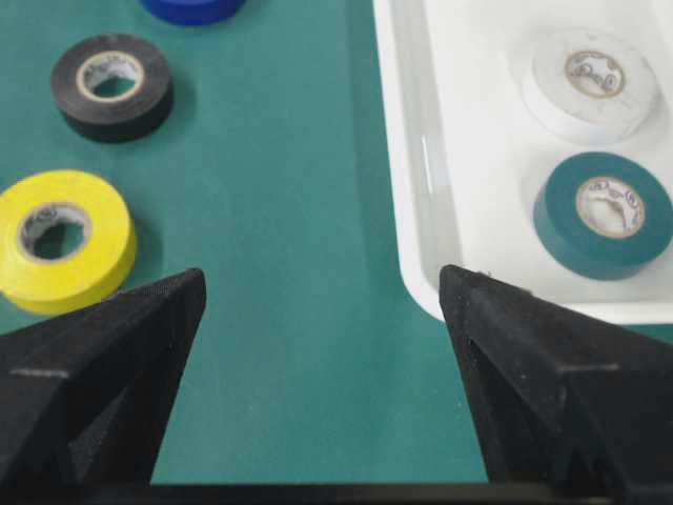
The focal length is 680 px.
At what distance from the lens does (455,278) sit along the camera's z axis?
0.459 ft

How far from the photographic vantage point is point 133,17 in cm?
42.1

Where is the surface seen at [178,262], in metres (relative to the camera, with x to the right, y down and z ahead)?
(-0.079, 0.000, 0.350)

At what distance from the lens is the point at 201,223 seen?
1.184 feet

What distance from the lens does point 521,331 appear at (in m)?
0.105

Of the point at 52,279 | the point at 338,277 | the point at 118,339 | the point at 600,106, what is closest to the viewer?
the point at 118,339

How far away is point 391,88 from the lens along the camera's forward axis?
1.175 feet

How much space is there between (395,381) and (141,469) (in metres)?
0.219

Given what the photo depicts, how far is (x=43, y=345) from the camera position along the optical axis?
100mm

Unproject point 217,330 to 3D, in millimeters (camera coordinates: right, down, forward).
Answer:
(-56, 33, 334)

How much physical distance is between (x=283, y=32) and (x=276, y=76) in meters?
0.036

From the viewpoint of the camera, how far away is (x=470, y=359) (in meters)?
0.133

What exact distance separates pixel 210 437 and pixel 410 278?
11.7 cm

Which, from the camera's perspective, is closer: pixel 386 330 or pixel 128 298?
pixel 128 298

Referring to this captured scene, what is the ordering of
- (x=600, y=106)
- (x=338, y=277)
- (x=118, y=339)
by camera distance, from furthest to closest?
1. (x=600, y=106)
2. (x=338, y=277)
3. (x=118, y=339)

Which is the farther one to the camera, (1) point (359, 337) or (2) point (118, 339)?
(1) point (359, 337)

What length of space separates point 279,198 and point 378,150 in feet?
0.211

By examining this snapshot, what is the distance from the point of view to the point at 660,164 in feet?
1.297

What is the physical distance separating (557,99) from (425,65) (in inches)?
3.23

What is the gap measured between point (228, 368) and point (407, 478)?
98 millimetres

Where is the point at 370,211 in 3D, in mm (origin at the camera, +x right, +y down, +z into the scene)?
(21, -28, 370)

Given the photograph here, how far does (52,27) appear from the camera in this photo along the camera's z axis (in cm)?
41.3

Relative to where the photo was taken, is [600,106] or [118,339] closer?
[118,339]
